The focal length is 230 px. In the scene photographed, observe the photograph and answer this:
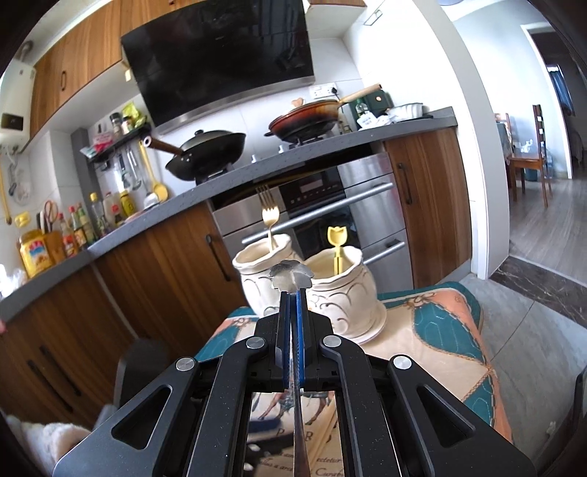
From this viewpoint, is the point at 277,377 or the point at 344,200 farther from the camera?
the point at 344,200

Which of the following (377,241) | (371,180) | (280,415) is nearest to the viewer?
(280,415)

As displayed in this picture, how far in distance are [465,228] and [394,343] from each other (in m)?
0.926

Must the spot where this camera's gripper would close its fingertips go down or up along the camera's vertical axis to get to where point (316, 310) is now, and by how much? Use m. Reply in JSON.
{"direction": "down", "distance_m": 0.042}

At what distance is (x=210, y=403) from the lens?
4.9 cm

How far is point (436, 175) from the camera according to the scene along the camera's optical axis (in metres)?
0.734

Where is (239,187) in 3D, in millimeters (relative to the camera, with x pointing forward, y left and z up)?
(680, 170, 171)

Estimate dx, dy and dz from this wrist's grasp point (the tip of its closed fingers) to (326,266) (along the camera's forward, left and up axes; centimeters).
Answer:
(16.8, -4.2, 0.5)

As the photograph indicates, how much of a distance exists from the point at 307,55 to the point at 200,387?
1328 millimetres

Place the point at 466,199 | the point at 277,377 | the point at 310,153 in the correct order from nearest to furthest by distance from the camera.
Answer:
the point at 277,377
the point at 310,153
the point at 466,199

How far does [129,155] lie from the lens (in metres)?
0.894

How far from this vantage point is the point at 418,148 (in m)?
0.690

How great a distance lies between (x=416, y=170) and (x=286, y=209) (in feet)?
1.648

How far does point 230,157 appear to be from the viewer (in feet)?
2.688

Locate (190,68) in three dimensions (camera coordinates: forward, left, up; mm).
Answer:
(746, 489, 824)

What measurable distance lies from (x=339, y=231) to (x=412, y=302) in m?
0.158

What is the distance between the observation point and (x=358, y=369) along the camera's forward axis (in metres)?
0.063

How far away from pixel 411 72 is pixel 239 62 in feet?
2.741

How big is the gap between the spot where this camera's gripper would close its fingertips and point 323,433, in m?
0.163

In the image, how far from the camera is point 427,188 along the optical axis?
736 millimetres

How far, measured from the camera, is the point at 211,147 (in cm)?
71.9

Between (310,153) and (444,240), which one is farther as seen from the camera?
(444,240)

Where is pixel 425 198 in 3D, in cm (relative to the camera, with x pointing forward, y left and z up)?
(74.4, -50.2, 16.8)

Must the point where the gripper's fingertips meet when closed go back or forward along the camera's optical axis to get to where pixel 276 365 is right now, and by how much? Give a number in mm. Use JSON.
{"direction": "back", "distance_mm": 56}

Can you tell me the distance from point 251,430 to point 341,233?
0.270 m

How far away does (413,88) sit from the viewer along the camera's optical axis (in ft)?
2.625
